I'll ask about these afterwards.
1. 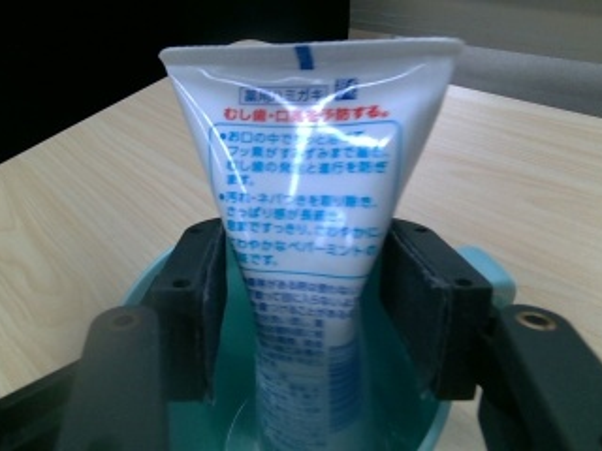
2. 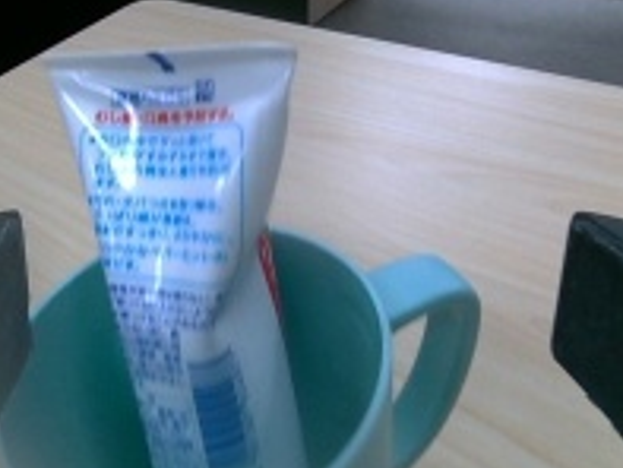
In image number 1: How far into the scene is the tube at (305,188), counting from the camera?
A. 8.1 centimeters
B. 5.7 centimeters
A
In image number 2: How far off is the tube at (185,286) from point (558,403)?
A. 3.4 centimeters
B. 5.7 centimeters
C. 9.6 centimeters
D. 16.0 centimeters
D
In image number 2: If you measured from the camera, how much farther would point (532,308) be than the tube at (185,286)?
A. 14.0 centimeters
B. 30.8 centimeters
A
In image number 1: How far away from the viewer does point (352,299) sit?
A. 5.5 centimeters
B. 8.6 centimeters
B
